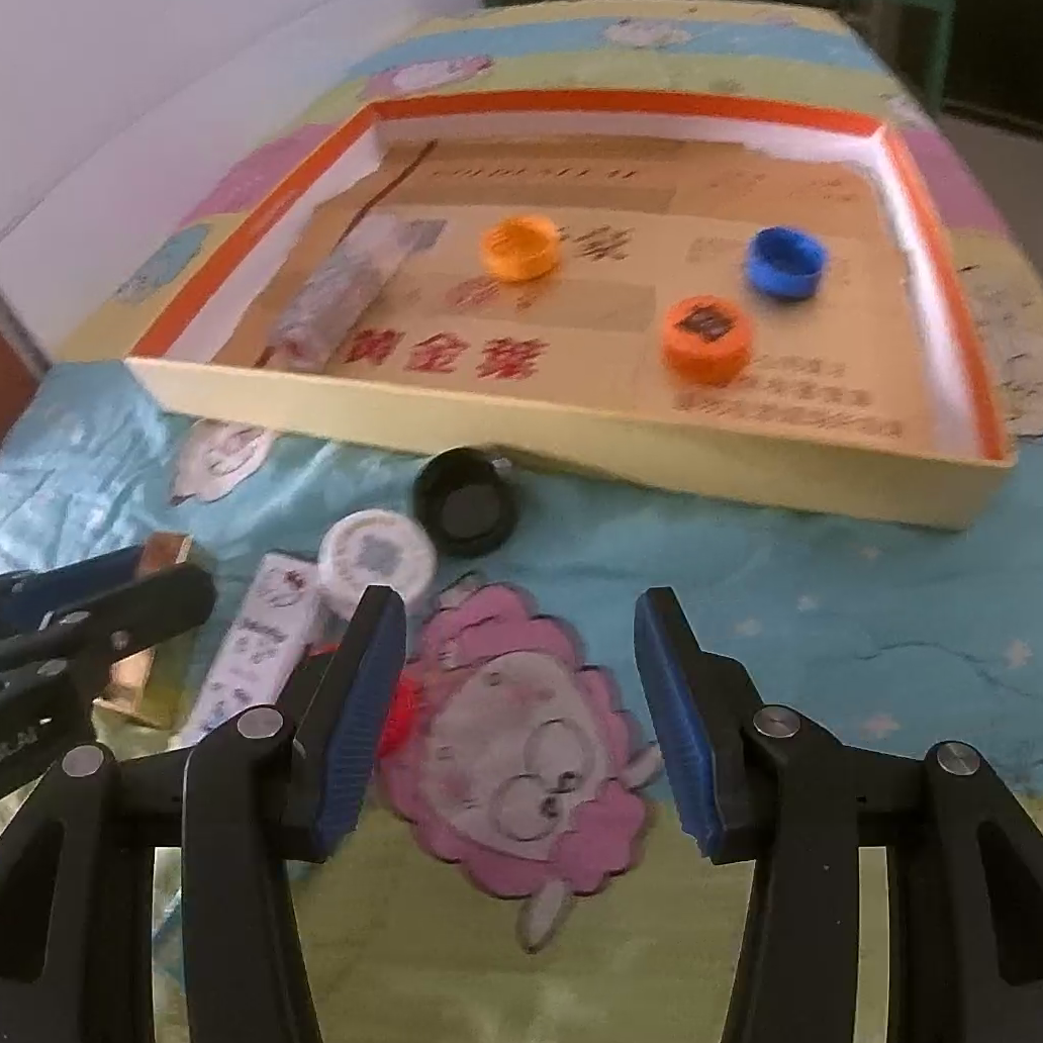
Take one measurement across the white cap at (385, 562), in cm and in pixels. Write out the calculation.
Physical size ≈ 3.1 cm
Opposite edges: (319, 567), (436, 559)
Apparent size = √((436 - 319)² + (567 - 559)²) = 117 px
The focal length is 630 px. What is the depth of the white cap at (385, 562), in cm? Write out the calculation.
Depth = focal length × physical size / apparent size = 630 × 3.1 / 117 = 16.7 cm
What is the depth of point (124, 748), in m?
0.14
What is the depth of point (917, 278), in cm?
21.1
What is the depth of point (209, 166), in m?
0.38
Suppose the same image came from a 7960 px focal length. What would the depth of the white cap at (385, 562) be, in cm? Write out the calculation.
Depth = focal length × physical size / apparent size = 7960 × 3.1 / 117 = 210.9 cm
